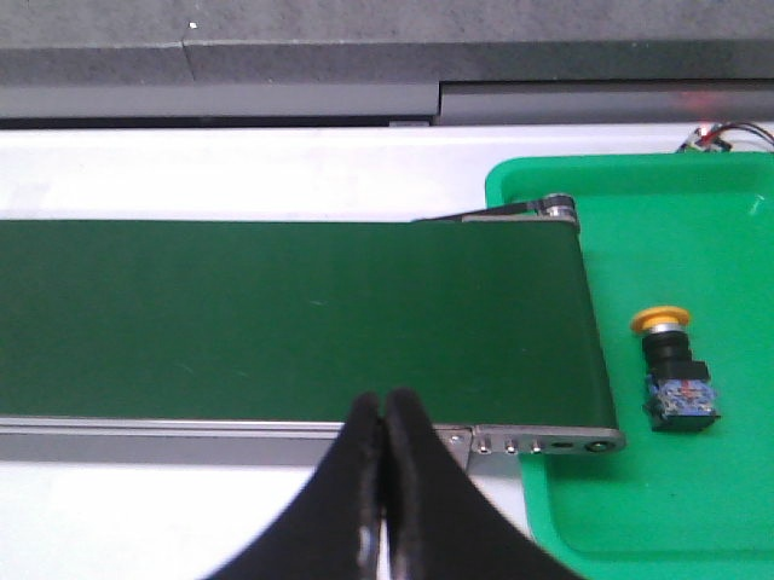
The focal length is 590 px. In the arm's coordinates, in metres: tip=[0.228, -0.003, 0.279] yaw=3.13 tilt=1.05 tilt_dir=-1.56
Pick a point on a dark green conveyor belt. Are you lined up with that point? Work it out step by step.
Dark green conveyor belt: at (292, 319)
Going straight down, the gripper lands: below the image
Error right in the image ~ -0.071 m
Error up in the image ~ 0.166 m
Image right, in the arm's axes = (cos(yaw), sin(yaw)) = (cos(3.13), sin(3.13)) = (-1.000, 0.012)
Image up, in the arm's axes = (-sin(yaw), cos(yaw)) = (-0.012, -1.000)
Move = error right * image right + error up * image up = -0.071 * (-1.000, 0.012) + 0.166 * (-0.012, -1.000) = (0.069, -0.167) m
Goal = tip + move = (0.228, -0.003) + (0.069, -0.167) = (0.297, -0.170) m
Length of the move = sqrt(0.069**2 + (-0.167)**2) = 0.181 m
Lined up (within 0.02 m)? 0.181 >= 0.02, so no
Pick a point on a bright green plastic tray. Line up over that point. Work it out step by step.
Bright green plastic tray: at (714, 509)
Going straight down, the gripper lands: below the image
Error right in the image ~ 0.177 m
Error up in the image ~ 0.070 m
Image right, in the arm's axes = (cos(yaw), sin(yaw)) = (cos(3.13), sin(3.13)) = (-1.000, 0.012)
Image up, in the arm's axes = (-sin(yaw), cos(yaw)) = (-0.012, -1.000)
Move = error right * image right + error up * image up = 0.177 * (-1.000, 0.012) + 0.070 * (-0.012, -1.000) = (-0.178, -0.068) m
Goal = tip + move = (0.228, -0.003) + (-0.178, -0.068) = (0.050, -0.071) m
Length of the move = sqrt((-0.178)**2 + (-0.068)**2) = 0.191 m
Already lined up (within 0.02 m)? 0.191 >= 0.02, so no
